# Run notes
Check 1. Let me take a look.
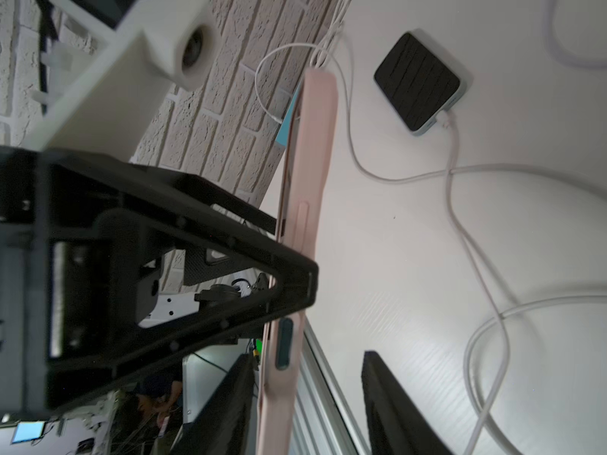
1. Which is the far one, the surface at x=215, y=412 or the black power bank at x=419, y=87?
The black power bank at x=419, y=87
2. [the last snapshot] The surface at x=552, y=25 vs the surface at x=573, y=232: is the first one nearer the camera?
No
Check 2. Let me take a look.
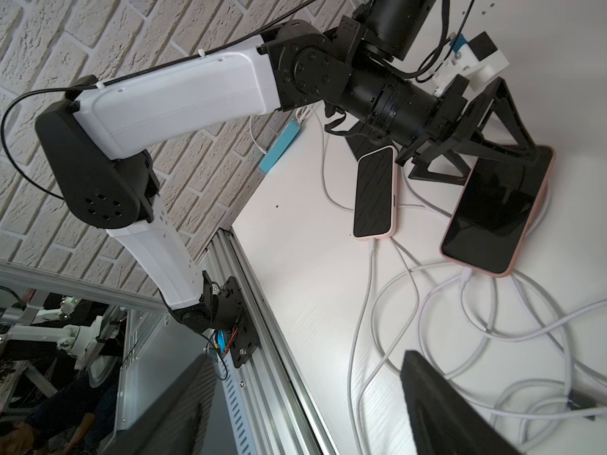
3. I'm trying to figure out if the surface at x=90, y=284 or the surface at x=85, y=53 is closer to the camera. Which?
The surface at x=85, y=53
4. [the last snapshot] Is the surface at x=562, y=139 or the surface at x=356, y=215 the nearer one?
The surface at x=562, y=139
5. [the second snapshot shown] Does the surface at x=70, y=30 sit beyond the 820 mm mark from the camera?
No
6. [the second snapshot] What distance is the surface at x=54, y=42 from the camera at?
498 mm
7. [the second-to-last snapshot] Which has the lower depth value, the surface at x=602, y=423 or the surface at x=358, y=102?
The surface at x=602, y=423
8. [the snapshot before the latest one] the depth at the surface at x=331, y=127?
90 mm
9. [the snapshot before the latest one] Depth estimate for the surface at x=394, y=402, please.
73 mm
